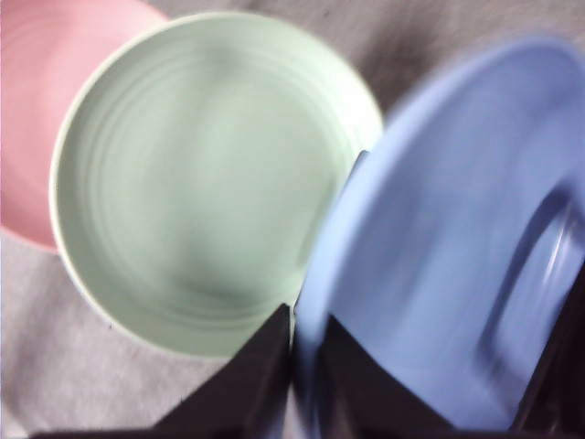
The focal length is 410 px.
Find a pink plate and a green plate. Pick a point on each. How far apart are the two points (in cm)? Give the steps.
Pink plate: at (37, 109), depth ≈ 31.2 cm
Green plate: at (206, 182), depth ≈ 25.5 cm
Offset in the image plane ≈ 15.2 cm
Depth offset = 31.2 − 25.5 = 5.7 cm
Straight-line distance = √(offset in the image plane² + depth offset²) = √(15.2² + 5.7²) = 16.2 cm
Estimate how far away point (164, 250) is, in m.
0.25
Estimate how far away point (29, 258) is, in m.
0.48
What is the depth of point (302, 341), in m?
0.10
